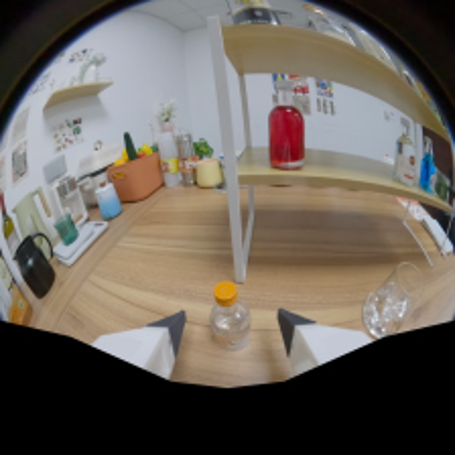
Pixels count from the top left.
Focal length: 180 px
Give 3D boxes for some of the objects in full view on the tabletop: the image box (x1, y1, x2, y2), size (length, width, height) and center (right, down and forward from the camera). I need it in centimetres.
- clear bottle with orange cap: [211, 282, 250, 349], [3.3, 2.7, 9.8], [0.5, 9.3, 14.8] cm

